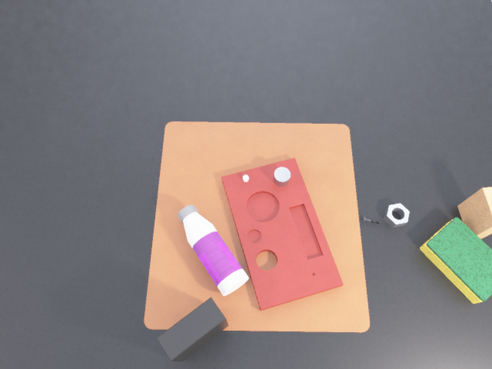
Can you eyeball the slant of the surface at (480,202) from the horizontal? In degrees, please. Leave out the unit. 90
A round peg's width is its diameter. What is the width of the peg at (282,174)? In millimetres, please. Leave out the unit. 26
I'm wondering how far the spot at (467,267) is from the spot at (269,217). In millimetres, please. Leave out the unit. 297
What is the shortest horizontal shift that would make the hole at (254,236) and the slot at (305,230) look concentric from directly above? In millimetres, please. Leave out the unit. 80
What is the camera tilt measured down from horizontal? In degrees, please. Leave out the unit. 66
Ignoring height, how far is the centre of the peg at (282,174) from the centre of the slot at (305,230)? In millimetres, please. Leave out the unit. 94
